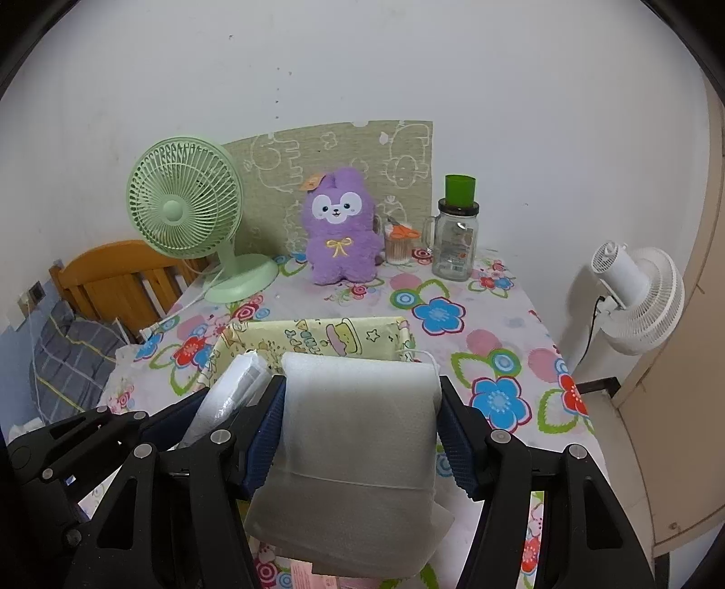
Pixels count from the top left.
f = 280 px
Of the two, the purple plush toy at 338,211 and the green fan at 185,187, which is closest to the camera? Use a full sentence. -> Of the purple plush toy at 338,211 and the green fan at 185,187, the shallower in depth is the green fan.
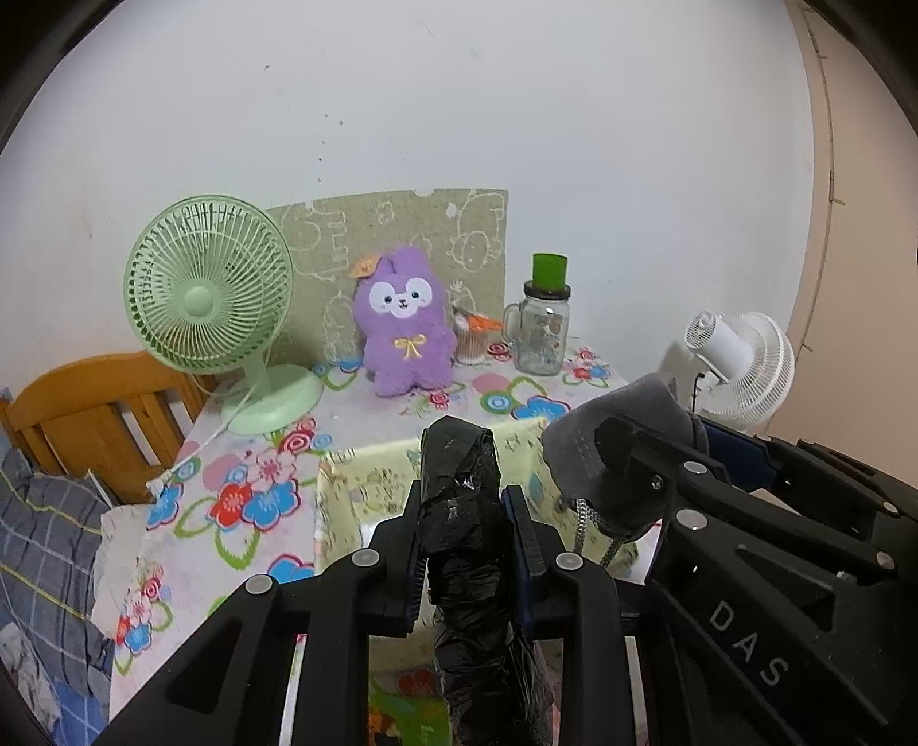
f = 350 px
Of the two, the mint-green plastic desk fan at 208,275 and the white fan at 747,353, which is closest to the camera? Use a full sentence. -> Of the mint-green plastic desk fan at 208,275 and the white fan at 747,353, the shallower in depth is the mint-green plastic desk fan.
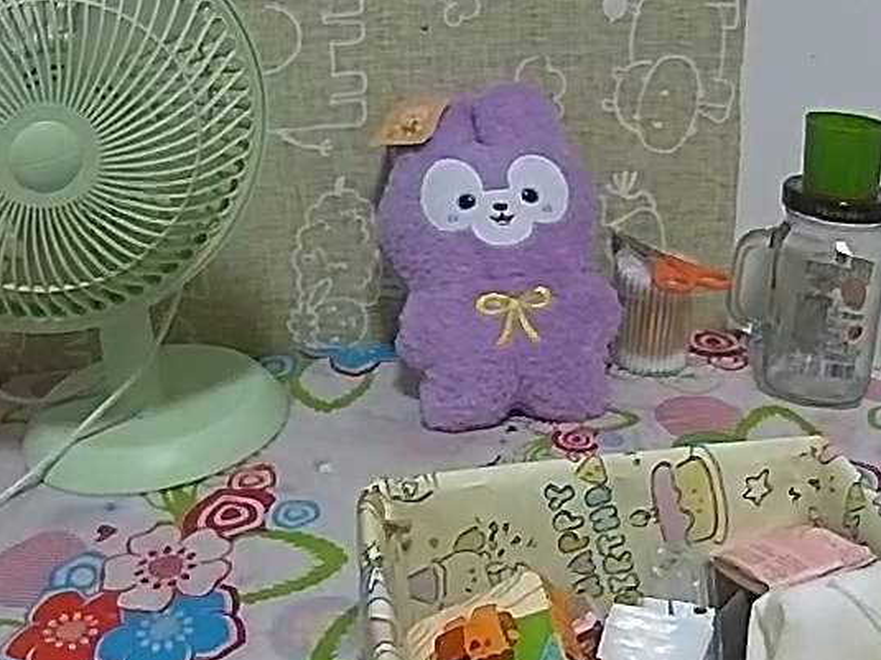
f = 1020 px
Of the two, the purple plush at 486,216 and the green desk fan at 56,97, which is closest to the camera? Use a full sentence. -> Of the purple plush at 486,216 and the green desk fan at 56,97, the shallower in depth is the green desk fan.
